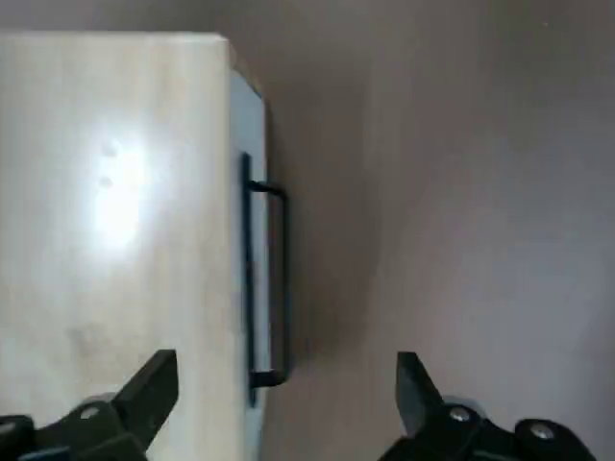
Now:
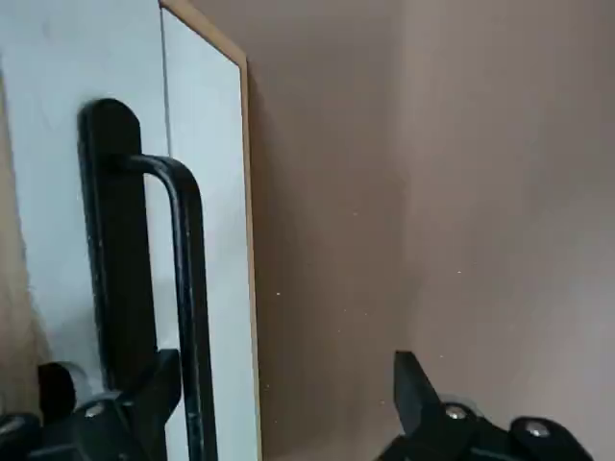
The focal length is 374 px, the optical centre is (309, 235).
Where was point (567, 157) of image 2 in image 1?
[463, 170]
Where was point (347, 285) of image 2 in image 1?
[329, 249]
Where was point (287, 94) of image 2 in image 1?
[292, 120]
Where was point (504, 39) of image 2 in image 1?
[430, 96]
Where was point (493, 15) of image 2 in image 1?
[424, 81]
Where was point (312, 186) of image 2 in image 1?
[308, 183]
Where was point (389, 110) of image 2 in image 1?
[360, 135]
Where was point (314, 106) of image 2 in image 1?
[310, 129]
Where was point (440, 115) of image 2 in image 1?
[391, 140]
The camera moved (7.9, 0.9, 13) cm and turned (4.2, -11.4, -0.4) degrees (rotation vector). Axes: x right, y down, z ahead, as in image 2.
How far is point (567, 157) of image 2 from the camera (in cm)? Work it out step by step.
Match in image 1: (463, 170)
Lens distortion: small
Without the rotation = (463, 170) rotated by (-4.2, 11.4, 0.4) degrees = (557, 194)
Disparity in y = 194 − 157 = 37 px
Pixels from centre = 194 − 235 = -41 px
Depth = (focal length × move down − pixels from centre × move ahead) / disparity = (374 × 0.9 − (-41) × 13) / 37 = (336.6 − (-533)) / 37 = 869.6 / 37 = 23.5 cm
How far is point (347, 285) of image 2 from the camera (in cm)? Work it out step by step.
Match in image 1: (329, 249)
Lens distortion: small
Without the rotation = (329, 249) rotated by (-4.2, 11.4, 0.4) degrees = (406, 278)
Disparity in x = 406 − 347 = 59 px
Pixels from centre = 406 − 309 = 97 px
Depth = (focal length × move right − pixels from centre × move ahead) / disparity = (374 × 7.9 − 97 × 13) / 59 = (2954.6 − 1261) / 59 = 1693.6 / 59 = 28.7 cm
